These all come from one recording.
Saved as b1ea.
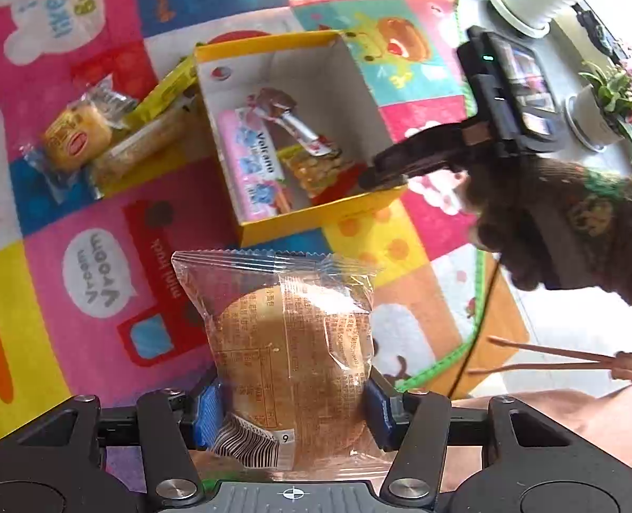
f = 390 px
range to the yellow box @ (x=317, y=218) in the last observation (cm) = 37.0
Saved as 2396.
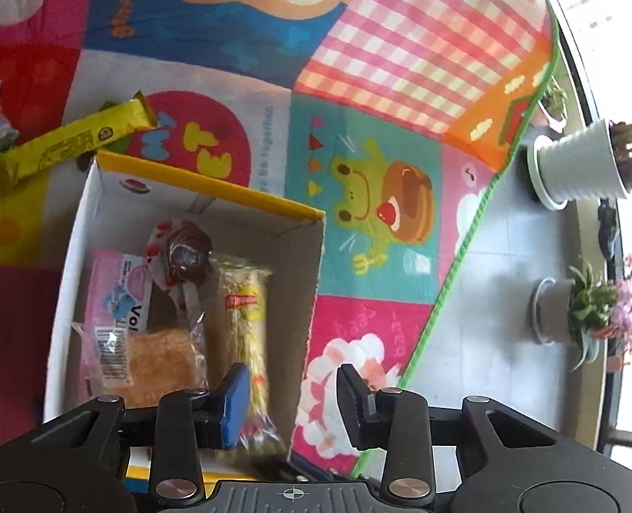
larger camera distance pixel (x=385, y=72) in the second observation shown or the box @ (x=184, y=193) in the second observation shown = pixel (x=385, y=72) in the second observation shown
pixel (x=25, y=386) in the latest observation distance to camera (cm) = 22.1
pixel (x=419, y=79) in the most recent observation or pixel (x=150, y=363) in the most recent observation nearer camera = pixel (x=150, y=363) in the most recent observation
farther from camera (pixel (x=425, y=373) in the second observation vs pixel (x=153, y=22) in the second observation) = pixel (x=425, y=373) in the second observation
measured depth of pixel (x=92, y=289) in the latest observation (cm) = 23.6
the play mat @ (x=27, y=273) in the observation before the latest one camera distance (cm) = 32.9
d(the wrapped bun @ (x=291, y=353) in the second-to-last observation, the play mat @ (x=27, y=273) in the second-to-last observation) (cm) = 36.0
